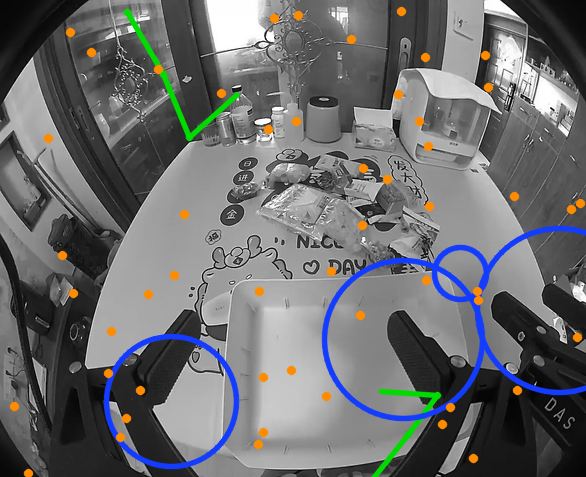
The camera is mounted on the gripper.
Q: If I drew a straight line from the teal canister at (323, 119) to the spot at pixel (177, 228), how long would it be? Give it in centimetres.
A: 50.1
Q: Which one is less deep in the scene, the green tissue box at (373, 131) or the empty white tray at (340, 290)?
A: empty white tray
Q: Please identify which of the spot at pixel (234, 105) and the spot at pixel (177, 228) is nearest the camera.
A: spot at pixel (177, 228)
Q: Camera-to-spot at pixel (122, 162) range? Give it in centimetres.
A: 87.3
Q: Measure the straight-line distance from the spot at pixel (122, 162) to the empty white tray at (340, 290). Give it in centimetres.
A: 121.9
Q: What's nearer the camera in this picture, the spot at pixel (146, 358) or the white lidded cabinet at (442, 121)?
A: spot at pixel (146, 358)
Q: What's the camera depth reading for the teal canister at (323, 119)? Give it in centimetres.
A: 58.3
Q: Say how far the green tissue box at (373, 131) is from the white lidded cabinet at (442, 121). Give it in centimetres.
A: 22.4
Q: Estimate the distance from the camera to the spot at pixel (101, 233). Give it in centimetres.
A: 115.9
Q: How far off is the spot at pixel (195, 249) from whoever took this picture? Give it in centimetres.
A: 44.0
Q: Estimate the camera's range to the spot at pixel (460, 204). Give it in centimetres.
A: 47.7
